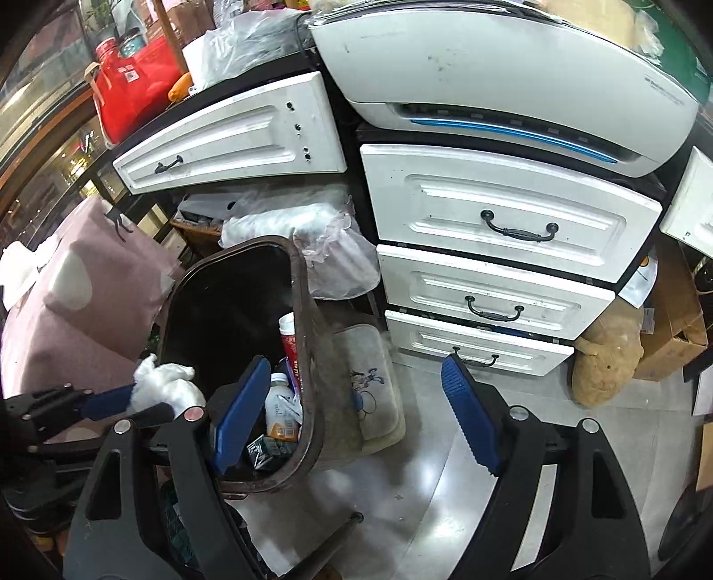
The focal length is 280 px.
How far away does point x=251, y=234 sit from the point where this was shot? Tell me briefly. 19.6 in or so.
What's the 3D distance point x=465, y=304 to point x=370, y=317? Tell me briefly. Straight line: 11.4 in.
Distance from point x=566, y=329 to point x=309, y=258? Answer in a sentence. They're about 19.9 in apart.
For this photo, is point x=309, y=258 or point x=391, y=76 closer to the camera? Answer in a sentence. Point x=391, y=76 is closest.
What distance is there between point x=395, y=101 and point x=391, y=76? Tell me briefly. About 1.2 in.
Of point x=566, y=329 and point x=395, y=101, is the latter farther from the camera? Answer yes or no. no
Pick the nearer of point x=465, y=304 and point x=370, y=317. Answer in a sentence. That's point x=465, y=304.
